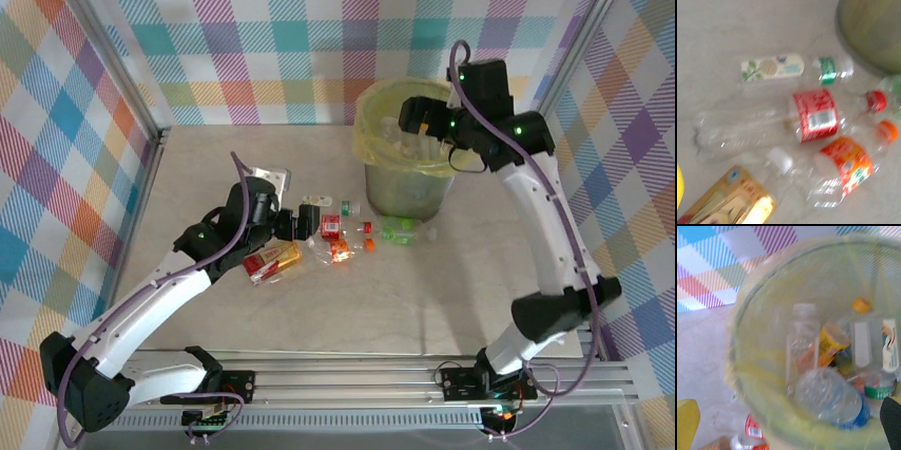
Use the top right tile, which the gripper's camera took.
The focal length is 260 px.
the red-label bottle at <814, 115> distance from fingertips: 7.9 inches
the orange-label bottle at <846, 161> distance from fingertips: 7.9 inches
